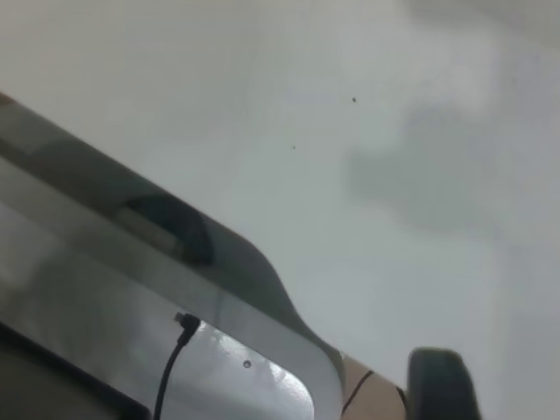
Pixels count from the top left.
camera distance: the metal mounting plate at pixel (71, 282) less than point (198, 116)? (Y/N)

N

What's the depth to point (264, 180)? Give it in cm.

I'd estimate 38.3 cm.

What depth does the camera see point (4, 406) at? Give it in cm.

67.2 cm from the camera.

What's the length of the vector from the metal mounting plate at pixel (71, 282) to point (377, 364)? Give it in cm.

Estimated: 43.2 cm.

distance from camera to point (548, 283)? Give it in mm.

373 mm or so.

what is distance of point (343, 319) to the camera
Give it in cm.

The camera is 39.3 cm from point (343, 319).

